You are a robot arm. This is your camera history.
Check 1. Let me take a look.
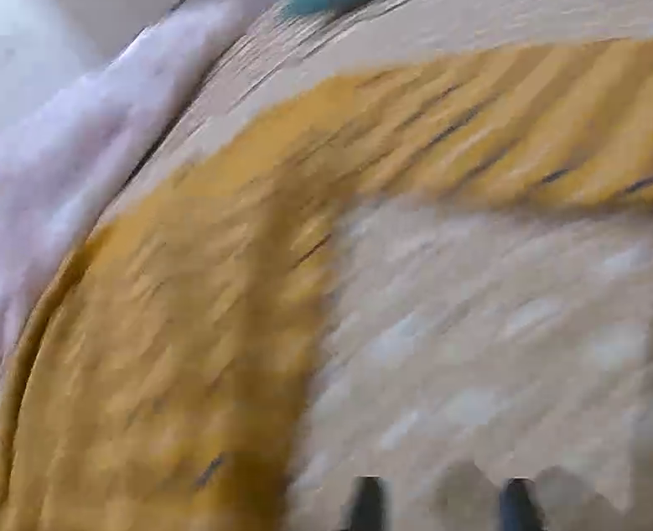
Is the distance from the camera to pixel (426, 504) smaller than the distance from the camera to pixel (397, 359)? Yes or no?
yes

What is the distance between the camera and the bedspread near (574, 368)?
119 mm

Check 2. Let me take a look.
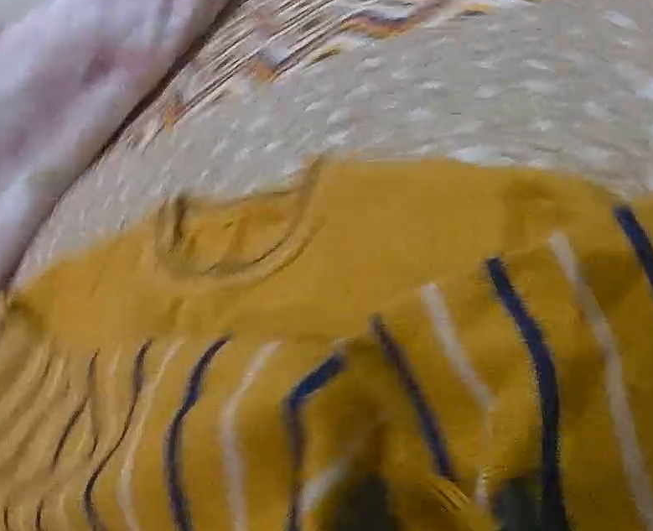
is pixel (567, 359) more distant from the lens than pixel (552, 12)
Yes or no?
no

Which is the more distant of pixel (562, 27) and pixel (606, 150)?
pixel (562, 27)

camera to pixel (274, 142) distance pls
342 mm

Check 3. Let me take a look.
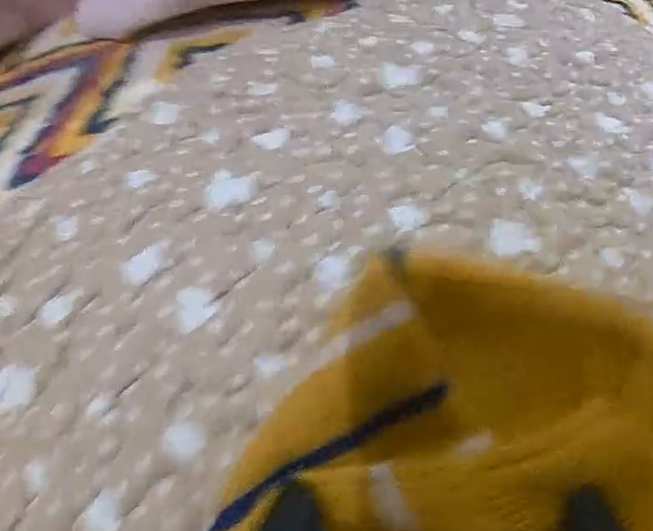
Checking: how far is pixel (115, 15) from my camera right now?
240 mm

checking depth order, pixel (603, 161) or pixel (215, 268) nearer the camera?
pixel (215, 268)

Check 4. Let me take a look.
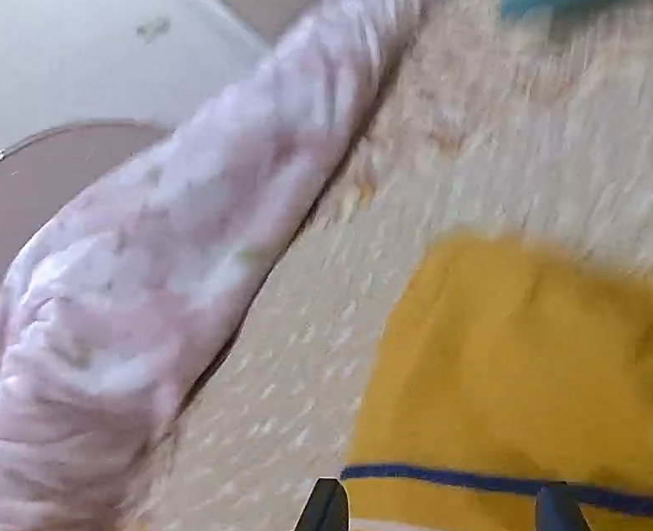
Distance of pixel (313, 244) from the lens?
600 mm

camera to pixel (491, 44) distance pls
666 mm

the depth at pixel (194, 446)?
508 mm

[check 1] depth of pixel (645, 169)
149 mm

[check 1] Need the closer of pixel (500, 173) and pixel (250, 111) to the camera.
pixel (500, 173)

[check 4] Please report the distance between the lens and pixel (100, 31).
1759 mm

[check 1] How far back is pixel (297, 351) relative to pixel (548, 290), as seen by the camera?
57 mm

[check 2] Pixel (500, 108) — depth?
245 mm

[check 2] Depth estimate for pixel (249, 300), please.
224 mm

